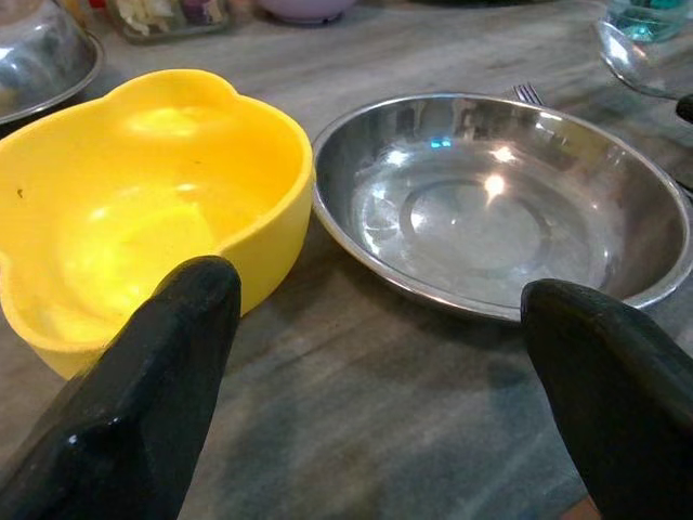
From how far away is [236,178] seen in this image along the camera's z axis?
0.193 metres

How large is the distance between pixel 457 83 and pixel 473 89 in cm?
1.3

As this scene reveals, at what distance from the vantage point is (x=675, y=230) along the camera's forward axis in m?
0.174

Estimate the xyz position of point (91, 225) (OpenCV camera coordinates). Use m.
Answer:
(-0.103, -0.012, 0.173)

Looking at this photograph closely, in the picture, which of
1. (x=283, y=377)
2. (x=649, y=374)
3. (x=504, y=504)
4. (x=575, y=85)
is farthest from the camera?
(x=575, y=85)

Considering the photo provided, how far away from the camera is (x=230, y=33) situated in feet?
1.265

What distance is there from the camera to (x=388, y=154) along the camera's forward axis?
226 mm

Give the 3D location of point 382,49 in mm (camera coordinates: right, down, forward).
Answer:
(27, -176, 373)

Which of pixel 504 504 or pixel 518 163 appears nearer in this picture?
pixel 504 504

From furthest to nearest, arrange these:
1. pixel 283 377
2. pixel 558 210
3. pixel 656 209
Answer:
1. pixel 558 210
2. pixel 656 209
3. pixel 283 377

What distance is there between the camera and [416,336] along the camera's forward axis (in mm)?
164

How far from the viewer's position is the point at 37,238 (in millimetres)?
152

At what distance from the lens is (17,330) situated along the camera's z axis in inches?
4.06

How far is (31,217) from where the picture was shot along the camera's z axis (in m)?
0.153

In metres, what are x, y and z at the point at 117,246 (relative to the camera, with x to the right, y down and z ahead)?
(-0.094, -0.004, 0.177)

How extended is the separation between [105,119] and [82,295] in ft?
0.228

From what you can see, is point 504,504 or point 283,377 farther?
point 283,377

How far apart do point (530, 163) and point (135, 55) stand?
0.306 m

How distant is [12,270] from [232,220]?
8.4cm

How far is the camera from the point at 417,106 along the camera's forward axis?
0.234 meters

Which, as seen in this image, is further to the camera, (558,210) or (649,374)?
(558,210)

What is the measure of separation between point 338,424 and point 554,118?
0.619ft

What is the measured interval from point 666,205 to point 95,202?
23.6 cm
